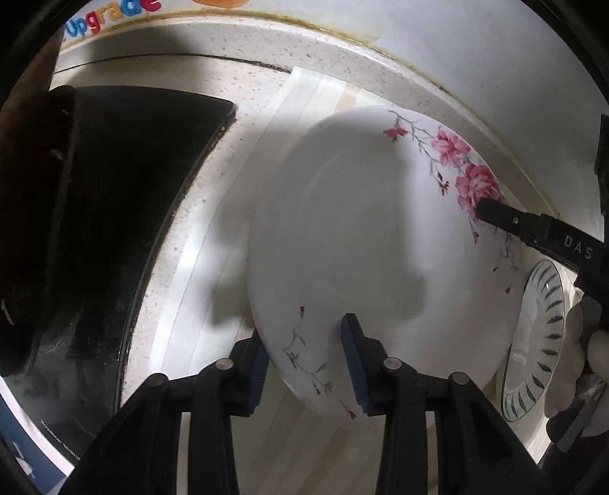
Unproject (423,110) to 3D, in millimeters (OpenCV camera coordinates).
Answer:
(132, -166, 203)

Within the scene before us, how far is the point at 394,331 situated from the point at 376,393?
0.092m

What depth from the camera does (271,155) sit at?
0.167 metres

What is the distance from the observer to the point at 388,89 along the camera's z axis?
0.195 metres

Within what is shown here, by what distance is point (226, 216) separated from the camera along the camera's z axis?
0.508 ft

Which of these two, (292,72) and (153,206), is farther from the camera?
(292,72)

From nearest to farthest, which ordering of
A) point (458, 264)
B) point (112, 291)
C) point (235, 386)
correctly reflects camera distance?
point (235, 386)
point (112, 291)
point (458, 264)

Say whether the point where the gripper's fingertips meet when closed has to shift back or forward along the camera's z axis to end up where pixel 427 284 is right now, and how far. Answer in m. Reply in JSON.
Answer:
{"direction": "forward", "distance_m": 0.028}

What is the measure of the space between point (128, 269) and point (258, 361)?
0.119 meters

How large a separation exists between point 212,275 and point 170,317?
44 millimetres

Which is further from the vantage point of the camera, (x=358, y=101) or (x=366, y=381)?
(x=358, y=101)

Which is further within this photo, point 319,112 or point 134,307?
point 319,112

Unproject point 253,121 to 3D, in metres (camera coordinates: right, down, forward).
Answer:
(-0.044, -0.113, 0.168)

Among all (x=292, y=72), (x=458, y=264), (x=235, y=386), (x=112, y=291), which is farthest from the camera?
(x=292, y=72)

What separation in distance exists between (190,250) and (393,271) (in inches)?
5.60

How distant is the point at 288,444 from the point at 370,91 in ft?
1.146

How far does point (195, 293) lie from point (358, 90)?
0.803 feet

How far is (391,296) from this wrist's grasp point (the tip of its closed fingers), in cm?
6.3

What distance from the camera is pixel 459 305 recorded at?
157 millimetres

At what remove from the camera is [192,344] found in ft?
0.462

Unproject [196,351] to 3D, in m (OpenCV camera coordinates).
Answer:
(-0.077, 0.065, 0.141)

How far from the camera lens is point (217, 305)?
0.477 ft

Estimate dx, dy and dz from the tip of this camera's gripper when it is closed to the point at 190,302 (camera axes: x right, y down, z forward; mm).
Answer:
(-79, -4, 14)

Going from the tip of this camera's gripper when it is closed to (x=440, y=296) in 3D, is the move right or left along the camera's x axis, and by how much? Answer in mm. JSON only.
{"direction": "right", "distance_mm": 104}

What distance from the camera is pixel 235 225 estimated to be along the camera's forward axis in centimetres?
15.5

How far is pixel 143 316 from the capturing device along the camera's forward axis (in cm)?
13.2

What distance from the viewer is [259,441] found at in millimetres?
135
